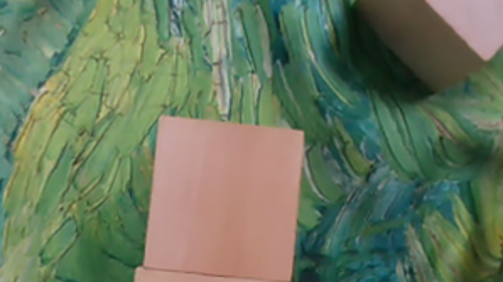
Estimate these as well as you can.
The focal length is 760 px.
Input: Any idea how wide the top block located at (227,164) is?
a. 8.5 centimetres b. 5.7 centimetres
Output: b
Input: I'd like the distance from the camera to the top block located at (227,164).
a. 14.8 centimetres b. 21.0 centimetres c. 10.4 centimetres d. 29.8 centimetres
Output: d
